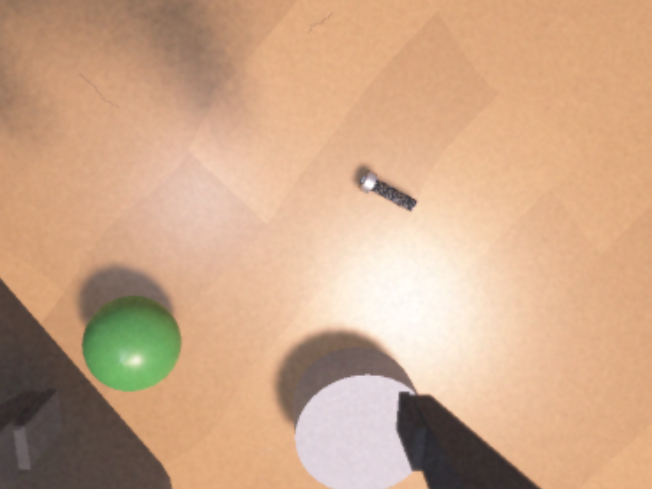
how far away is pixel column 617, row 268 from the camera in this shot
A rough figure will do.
I'd say 25cm.
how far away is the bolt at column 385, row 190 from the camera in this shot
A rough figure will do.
I'd say 22cm.
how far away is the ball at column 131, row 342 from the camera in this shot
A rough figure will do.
I'd say 19cm.
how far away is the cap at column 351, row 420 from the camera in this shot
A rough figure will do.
I'd say 22cm.
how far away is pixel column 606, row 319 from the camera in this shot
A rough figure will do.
I'd say 25cm.
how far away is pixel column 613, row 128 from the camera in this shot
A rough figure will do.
I'd say 23cm.
